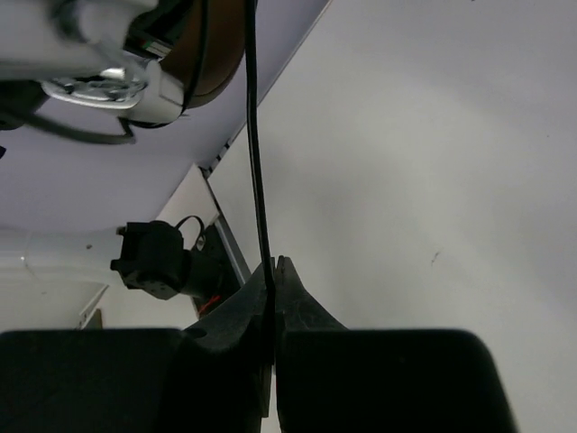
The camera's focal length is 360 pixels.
Input: what's the real distance the surface at 454,177 to the surface at 478,156
Give it in m. Digits only.
Output: 0.026
Input: What distance separates the surface at 339,255 from the camera in m? Digits only.
Output: 0.385
Input: For the log: distance between the surface at 484,294 and the surface at 339,255 in m? Digits only.
Output: 0.150
Input: I'd like the distance from the camera to the surface at 478,156. Give it in m. Digits only.
Output: 0.312
Input: The surface at 484,294 closer than the surface at 270,167? Return a boolean.
Output: true
Input: I'd like the distance from the camera to the surface at 454,177. Give it in m. Digits only.
Output: 0.321
